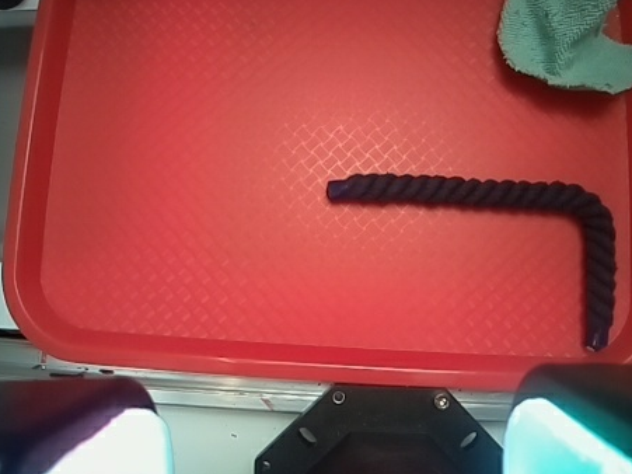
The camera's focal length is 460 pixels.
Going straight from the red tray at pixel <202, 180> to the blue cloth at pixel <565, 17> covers twenty-five centimetres.
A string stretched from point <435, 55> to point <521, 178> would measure ten centimetres.
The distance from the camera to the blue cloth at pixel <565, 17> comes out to twenty-seven centimetres.
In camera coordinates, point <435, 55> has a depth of thirty centimetres.
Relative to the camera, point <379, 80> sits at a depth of thirty centimetres.
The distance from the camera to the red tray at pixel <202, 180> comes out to thirty centimetres.
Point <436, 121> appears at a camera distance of thirty centimetres.
